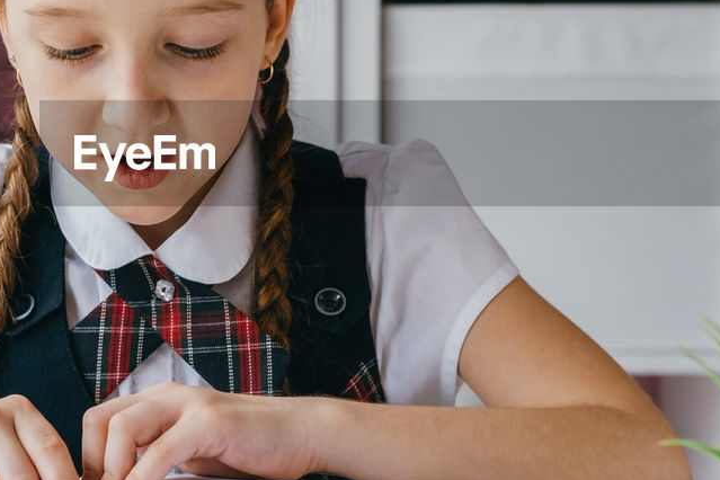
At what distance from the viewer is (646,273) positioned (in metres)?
1.58

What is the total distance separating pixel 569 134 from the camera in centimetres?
156

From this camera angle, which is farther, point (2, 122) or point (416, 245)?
point (2, 122)

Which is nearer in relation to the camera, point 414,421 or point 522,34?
point 414,421

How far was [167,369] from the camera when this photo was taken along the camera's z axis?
3.42 feet

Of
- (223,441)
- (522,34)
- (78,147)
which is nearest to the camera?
(223,441)

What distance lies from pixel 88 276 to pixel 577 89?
0.73m

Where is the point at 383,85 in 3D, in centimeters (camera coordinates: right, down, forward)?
(3, -19, 152)

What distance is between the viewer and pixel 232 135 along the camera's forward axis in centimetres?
99

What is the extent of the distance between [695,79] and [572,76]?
0.15 m

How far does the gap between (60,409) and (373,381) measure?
26 centimetres

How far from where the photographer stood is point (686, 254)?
158 centimetres

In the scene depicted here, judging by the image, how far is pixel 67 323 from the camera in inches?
40.3

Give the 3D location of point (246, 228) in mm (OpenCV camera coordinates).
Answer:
(-96, -10, 1078)

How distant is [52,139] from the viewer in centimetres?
96

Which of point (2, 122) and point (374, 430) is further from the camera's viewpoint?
point (2, 122)

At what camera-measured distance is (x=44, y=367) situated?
101 cm

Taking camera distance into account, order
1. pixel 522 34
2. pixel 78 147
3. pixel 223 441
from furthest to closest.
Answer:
1. pixel 522 34
2. pixel 78 147
3. pixel 223 441

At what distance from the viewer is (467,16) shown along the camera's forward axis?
1522 mm

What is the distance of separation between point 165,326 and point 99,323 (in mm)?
53

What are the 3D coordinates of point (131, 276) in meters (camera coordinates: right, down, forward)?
(-0.19, 0.03, 1.04)

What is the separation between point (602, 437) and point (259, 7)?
0.40m

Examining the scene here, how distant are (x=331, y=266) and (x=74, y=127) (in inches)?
10.7
